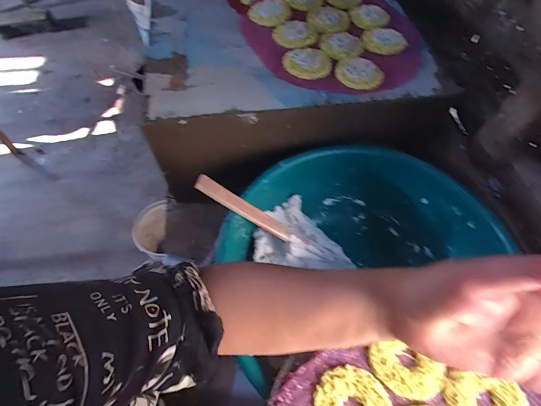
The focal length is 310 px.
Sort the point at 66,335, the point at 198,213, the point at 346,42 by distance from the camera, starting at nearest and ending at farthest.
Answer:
the point at 66,335 → the point at 346,42 → the point at 198,213

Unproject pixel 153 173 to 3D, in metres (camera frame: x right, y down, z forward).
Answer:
(-0.603, -0.154, 1.606)

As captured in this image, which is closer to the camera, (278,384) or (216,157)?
(278,384)

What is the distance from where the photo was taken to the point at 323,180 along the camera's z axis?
58.7cm

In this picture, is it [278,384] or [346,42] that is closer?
[278,384]

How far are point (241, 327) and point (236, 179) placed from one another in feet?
1.369

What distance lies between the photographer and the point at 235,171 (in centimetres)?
63.3

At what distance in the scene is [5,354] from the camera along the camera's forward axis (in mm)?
156

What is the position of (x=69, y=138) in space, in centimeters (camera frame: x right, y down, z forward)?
(-111.6, -35.9, 172.6)

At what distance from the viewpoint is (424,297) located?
197mm

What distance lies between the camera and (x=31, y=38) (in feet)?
6.383

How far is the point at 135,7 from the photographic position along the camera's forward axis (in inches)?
67.60

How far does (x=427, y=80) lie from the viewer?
1.740 ft

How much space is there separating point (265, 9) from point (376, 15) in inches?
8.76

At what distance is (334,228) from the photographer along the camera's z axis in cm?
65.5

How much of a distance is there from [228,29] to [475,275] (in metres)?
0.657

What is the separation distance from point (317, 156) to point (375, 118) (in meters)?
0.119

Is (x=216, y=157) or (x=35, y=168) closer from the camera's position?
(x=216, y=157)

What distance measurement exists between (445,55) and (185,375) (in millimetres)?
823

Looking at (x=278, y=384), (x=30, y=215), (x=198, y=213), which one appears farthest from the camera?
(x=30, y=215)

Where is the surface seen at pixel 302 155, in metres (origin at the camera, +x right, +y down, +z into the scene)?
(0.055, -0.081, 0.533)

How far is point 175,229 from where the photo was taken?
0.643 meters
